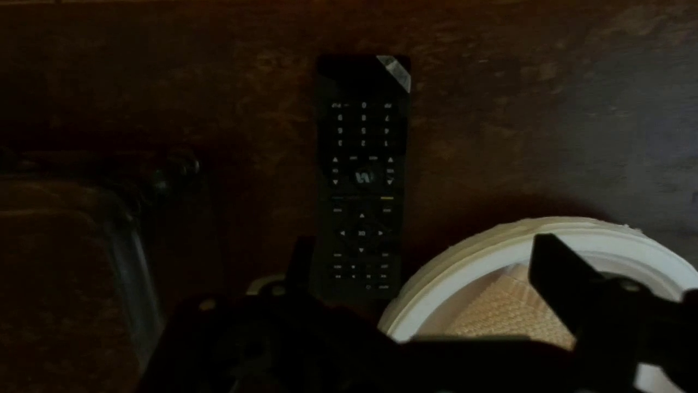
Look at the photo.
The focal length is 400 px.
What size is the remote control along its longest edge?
0.161 meters
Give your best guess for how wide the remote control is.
0.053 meters
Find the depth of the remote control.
0.232 meters
